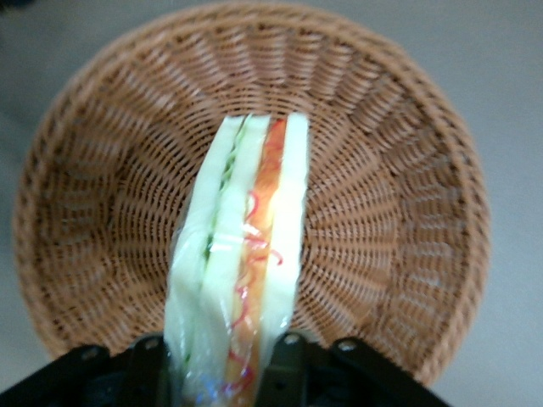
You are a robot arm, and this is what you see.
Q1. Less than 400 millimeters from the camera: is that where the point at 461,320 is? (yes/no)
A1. yes

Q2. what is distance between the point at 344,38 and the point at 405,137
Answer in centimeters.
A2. ~7.5 centimeters

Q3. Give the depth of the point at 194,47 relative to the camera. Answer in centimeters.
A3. ~19.8 centimeters

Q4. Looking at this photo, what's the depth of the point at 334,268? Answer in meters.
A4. ~0.244 meters

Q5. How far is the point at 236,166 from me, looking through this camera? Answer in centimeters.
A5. ~13.1 centimeters

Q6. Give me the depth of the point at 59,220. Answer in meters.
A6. ~0.209 meters

